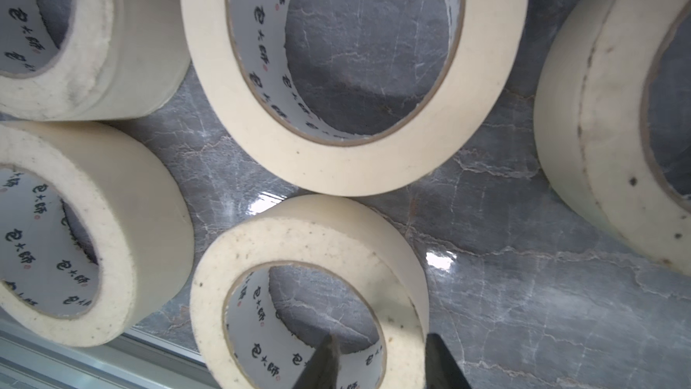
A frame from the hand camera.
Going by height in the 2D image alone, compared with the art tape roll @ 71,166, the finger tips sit lower.
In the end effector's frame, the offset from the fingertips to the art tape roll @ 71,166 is 14.8 centimeters left, 4.5 centimeters up and 5.5 centimeters forward.
